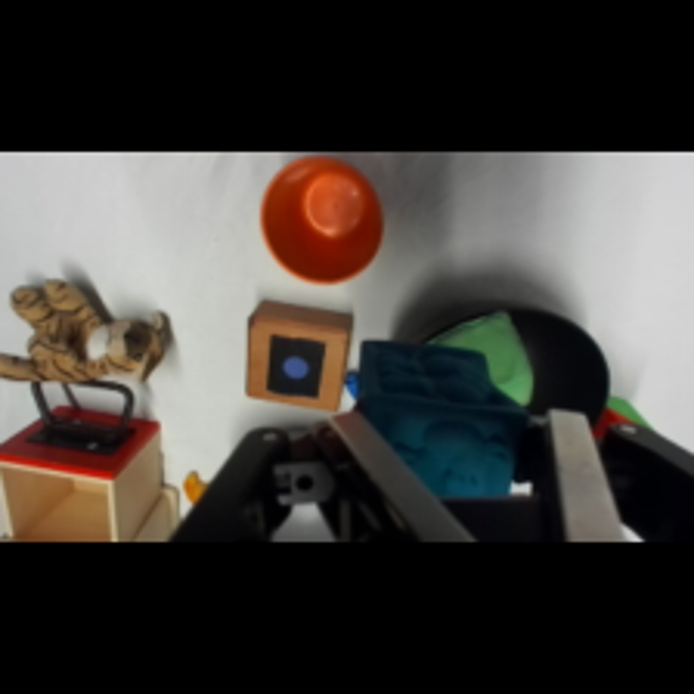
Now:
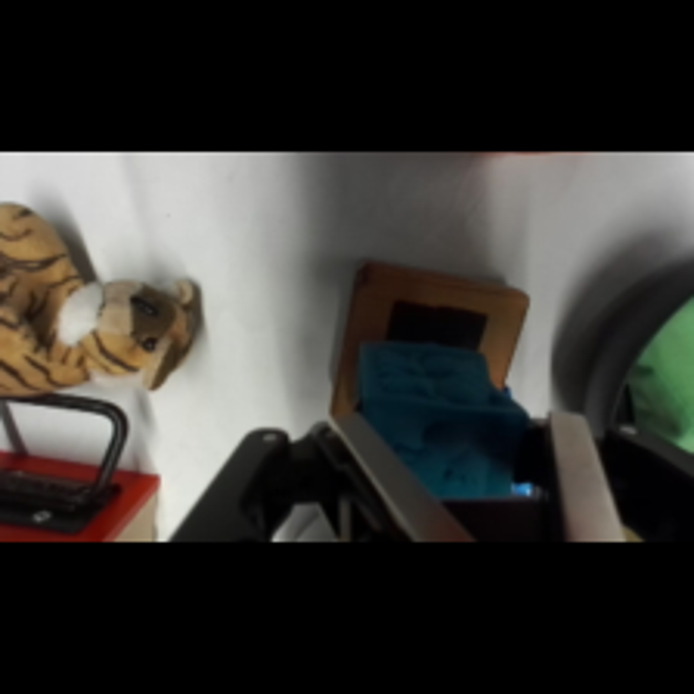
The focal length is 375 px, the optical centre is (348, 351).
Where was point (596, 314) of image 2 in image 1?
[414, 333]
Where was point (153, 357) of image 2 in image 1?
[140, 364]
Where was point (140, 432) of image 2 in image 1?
[144, 397]
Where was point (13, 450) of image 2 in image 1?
[73, 406]
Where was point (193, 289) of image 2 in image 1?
[163, 319]
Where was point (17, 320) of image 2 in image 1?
[66, 348]
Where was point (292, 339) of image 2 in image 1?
[227, 346]
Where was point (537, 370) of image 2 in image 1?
hidden
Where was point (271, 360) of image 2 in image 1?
[216, 358]
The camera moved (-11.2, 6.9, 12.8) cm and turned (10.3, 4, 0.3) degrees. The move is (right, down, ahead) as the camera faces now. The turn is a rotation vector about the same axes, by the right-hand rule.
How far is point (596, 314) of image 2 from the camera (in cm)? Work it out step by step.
Same point in image 1: (414, 333)
Lens distortion: small
Without the rotation = (414, 333) rotated by (-10.3, -4, -0.3) degrees = (388, 400)
Disparity in x = 388 - 596 = -208 px
Pixels from centre = 388 - 348 = 40 px
Depth = (focal length × move right - pixels from centre × move ahead) / disparity = (375 × (-11.2) - 40 × 12.8) / (-208) = (-4200 - 512) / (-208) = -4712 / (-208) = 22.7 cm
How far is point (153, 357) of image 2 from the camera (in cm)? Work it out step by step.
Same point in image 1: (140, 364)
Lens distortion: small
Without the rotation = (140, 364) rotated by (-10.3, -4, -0.3) degrees = (99, 436)
Disparity in y = 436 - 357 = 79 px
Pixels from centre = 436 - 351 = 85 px
Depth = (focal length × move down - pixels from centre × move ahead) / disparity = (375 × 6.9 - 85 × 12.8) / 79 = (2587.5 - 1088) / 79 = 1499.5 / 79 = 19.0 cm
